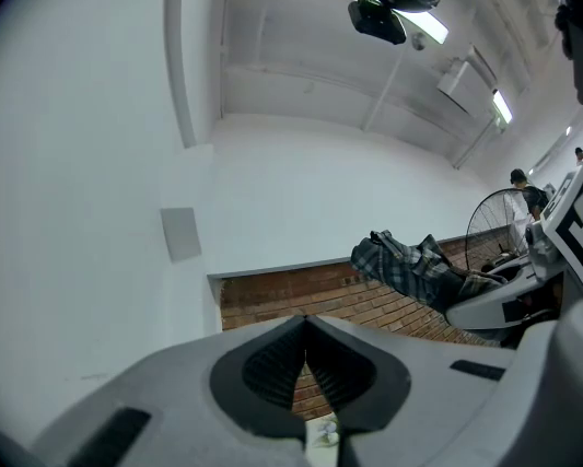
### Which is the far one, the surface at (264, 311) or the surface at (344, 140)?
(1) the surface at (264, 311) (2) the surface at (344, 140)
(2) the surface at (344, 140)

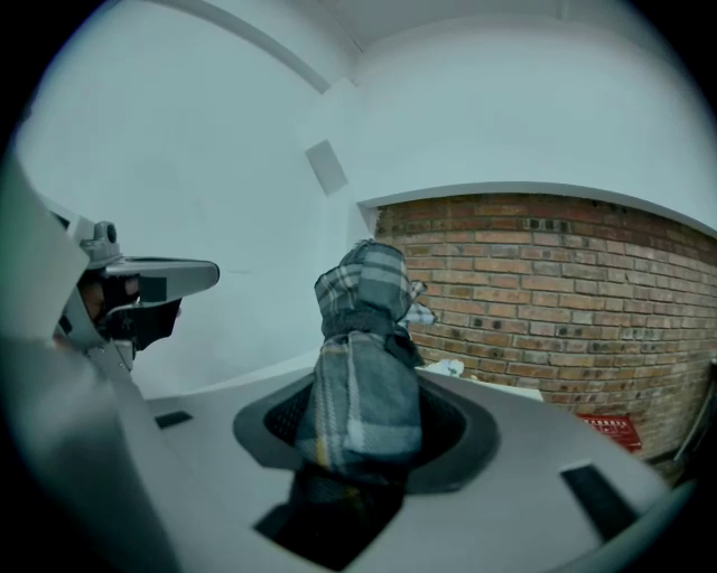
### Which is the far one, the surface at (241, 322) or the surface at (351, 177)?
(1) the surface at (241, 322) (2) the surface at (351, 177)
(2) the surface at (351, 177)

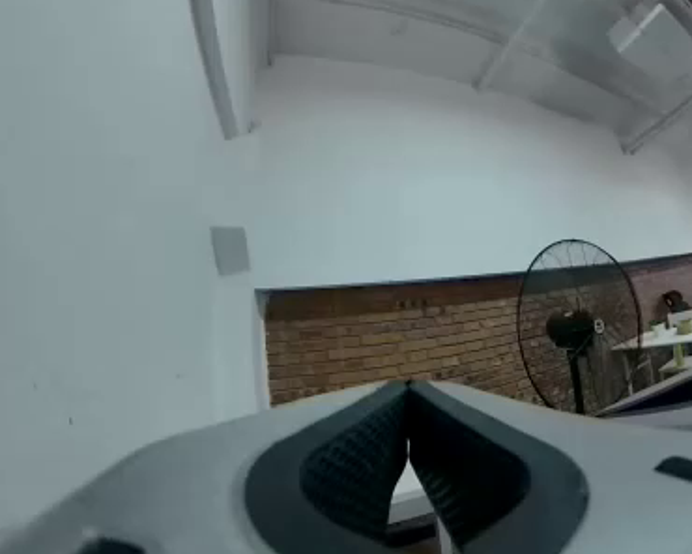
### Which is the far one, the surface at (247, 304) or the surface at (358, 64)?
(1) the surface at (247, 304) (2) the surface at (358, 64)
(2) the surface at (358, 64)

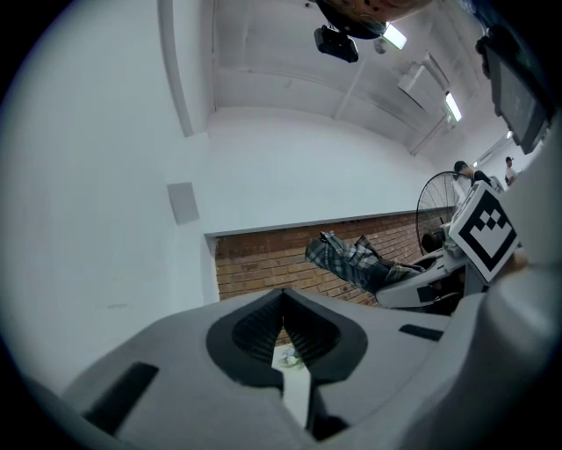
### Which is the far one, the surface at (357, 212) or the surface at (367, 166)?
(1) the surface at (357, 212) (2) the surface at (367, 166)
(2) the surface at (367, 166)

